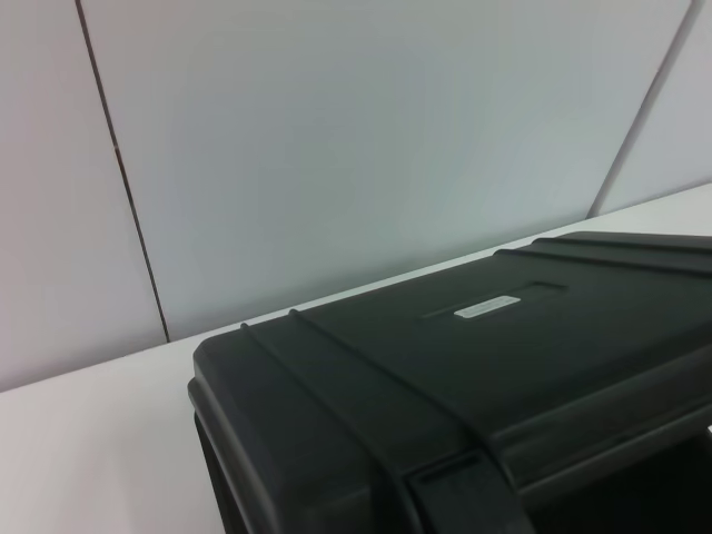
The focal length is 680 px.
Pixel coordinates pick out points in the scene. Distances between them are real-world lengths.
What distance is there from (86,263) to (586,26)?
33.4cm

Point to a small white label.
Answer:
(487, 306)

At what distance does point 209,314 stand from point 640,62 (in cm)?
34.3

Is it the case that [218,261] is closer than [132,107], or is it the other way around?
[132,107]

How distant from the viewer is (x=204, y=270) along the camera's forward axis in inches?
17.29

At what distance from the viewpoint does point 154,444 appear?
1.356 ft

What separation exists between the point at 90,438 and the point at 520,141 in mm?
342

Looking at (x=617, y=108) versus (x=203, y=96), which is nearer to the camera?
(x=203, y=96)

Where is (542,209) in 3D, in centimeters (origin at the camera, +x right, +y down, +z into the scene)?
(15.2, -5.3, 55.4)

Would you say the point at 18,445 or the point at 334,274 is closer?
the point at 18,445

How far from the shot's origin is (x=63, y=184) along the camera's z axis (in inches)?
13.73

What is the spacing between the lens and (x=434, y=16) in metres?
0.37

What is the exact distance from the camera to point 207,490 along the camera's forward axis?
393mm

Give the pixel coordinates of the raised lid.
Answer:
[467, 367]

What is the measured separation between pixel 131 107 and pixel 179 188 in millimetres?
60

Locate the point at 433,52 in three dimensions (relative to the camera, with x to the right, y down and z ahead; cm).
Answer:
(4.4, -12.6, 38.9)

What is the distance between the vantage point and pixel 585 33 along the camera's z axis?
430mm

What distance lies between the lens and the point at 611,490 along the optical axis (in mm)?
358

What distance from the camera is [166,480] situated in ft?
1.30
